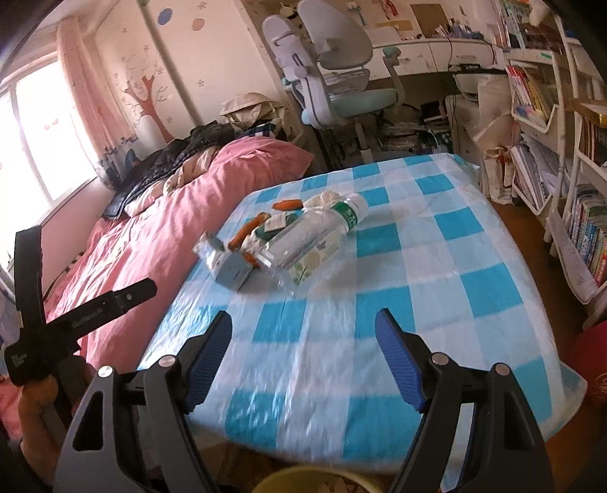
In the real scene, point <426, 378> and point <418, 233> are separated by 23.6 centimeters, point to point.
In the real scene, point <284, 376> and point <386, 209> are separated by 26.6 centimeters, point to point.
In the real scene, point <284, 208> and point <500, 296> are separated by 37.6 centimeters, point to point.
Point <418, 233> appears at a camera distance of 26.6 centimeters.
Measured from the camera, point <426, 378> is 6.5 centimeters away.
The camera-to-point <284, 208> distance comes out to 43.5 centimeters.
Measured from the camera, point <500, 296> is 15.7 centimeters away.
